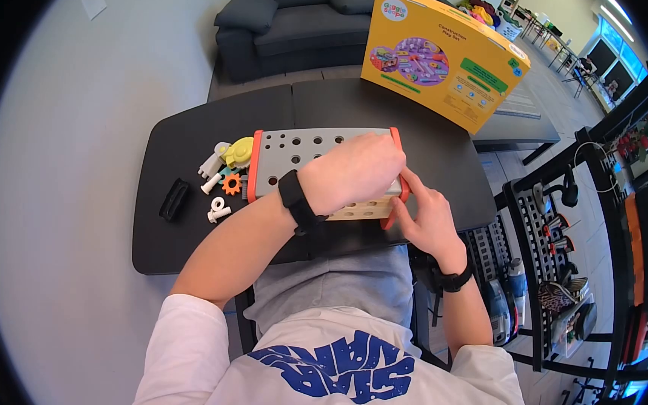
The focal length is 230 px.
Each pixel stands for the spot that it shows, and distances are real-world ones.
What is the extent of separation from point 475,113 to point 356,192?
21.04 inches

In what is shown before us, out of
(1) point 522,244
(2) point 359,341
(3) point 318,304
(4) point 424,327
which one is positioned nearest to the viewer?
(2) point 359,341

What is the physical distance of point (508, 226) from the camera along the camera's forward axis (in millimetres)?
1057

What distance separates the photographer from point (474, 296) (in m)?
0.296

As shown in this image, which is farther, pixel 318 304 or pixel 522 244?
pixel 522 244

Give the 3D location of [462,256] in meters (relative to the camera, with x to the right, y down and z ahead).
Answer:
(0.214, 0.081, 0.306)

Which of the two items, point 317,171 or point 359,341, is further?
point 359,341

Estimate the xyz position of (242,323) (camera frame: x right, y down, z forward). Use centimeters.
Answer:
(-24.0, 34.4, 57.2)

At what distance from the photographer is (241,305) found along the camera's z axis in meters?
0.581

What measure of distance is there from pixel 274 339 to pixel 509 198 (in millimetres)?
967

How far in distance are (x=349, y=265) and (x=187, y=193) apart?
41.5cm

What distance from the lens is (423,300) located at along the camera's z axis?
0.578 metres

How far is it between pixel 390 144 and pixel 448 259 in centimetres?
19.1

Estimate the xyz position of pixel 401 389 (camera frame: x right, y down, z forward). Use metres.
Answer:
(0.087, 0.214, 0.190)

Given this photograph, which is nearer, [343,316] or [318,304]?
[343,316]

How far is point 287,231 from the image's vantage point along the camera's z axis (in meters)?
0.237

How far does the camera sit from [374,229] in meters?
0.481

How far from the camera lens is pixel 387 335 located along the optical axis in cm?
38.2

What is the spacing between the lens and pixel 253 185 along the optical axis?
1.092 feet

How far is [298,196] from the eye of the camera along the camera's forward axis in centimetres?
21.9

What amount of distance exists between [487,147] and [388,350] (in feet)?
4.269

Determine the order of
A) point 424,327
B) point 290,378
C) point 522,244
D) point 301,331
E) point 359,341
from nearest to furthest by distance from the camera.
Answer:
point 290,378 < point 359,341 < point 301,331 < point 424,327 < point 522,244

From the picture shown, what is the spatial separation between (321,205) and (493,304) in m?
1.251
